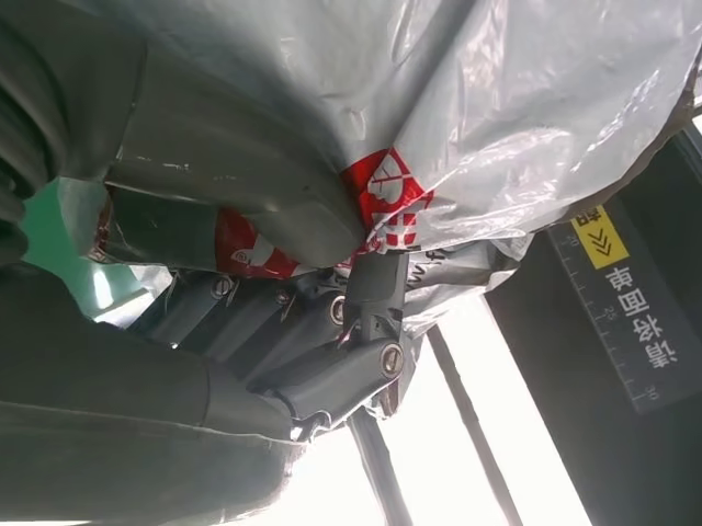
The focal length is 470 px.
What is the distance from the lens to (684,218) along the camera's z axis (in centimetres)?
27.6

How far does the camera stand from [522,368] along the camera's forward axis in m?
0.278

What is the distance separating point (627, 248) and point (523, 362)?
0.305 ft

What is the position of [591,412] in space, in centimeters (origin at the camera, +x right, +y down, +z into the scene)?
(13.7, 8.6, 26.5)

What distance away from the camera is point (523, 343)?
281 millimetres

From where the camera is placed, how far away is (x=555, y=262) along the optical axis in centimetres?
28.7

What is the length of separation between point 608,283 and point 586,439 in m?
0.092

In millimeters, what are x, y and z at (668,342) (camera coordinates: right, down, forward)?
(181, 45, 263)

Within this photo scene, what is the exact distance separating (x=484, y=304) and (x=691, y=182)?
0.144 metres

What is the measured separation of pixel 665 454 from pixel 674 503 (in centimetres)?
2.5

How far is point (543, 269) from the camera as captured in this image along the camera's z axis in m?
0.288

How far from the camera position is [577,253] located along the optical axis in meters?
0.285

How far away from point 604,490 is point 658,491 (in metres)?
0.027

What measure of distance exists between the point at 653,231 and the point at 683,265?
26 mm

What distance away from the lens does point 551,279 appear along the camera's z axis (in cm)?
28.5

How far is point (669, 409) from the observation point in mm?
256

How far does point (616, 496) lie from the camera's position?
0.253 m

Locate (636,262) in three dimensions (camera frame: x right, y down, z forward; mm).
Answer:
(170, 0, 276)
